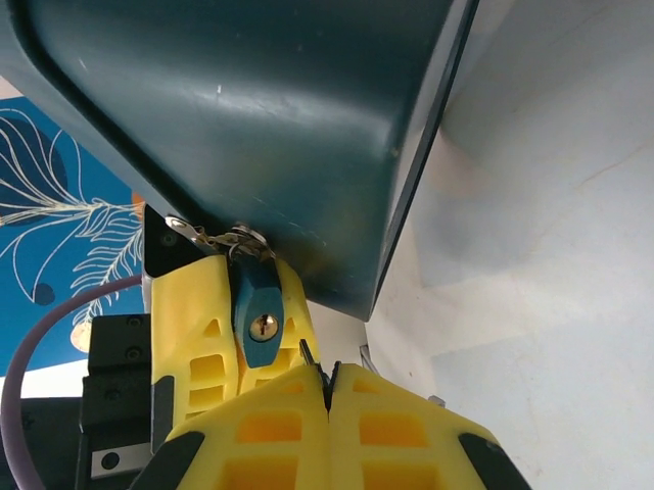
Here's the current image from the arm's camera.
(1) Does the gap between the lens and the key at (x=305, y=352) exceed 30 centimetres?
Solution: no
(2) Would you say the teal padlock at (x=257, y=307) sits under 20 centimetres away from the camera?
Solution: yes
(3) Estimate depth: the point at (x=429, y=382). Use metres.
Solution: approximately 0.343 metres
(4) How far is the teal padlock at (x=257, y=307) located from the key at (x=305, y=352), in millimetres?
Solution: approximately 28 millimetres
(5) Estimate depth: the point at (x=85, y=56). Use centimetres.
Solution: approximately 6.7 centimetres
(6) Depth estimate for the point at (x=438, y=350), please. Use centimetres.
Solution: approximately 30.7 centimetres
